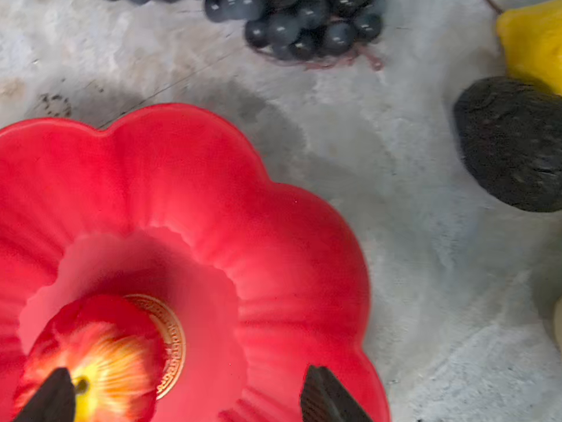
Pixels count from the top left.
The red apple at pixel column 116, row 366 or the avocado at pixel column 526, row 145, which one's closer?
The nearer one is the red apple.

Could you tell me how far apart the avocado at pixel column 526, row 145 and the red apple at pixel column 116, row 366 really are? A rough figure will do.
Looks like 24cm.

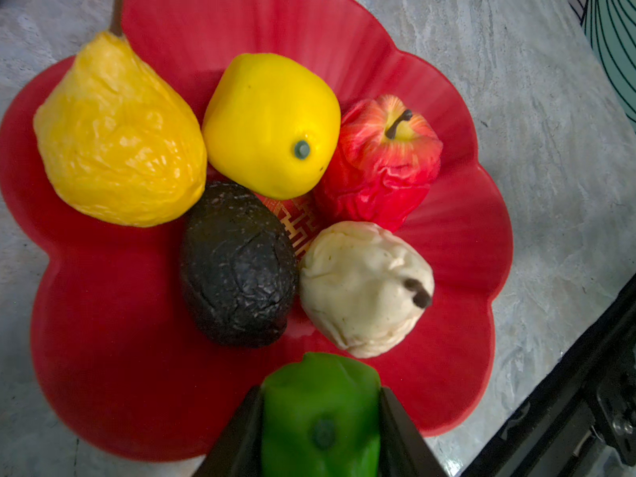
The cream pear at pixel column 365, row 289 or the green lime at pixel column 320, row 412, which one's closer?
The nearer one is the green lime.

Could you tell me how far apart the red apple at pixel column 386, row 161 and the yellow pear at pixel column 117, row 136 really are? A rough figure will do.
Looks like 11cm.

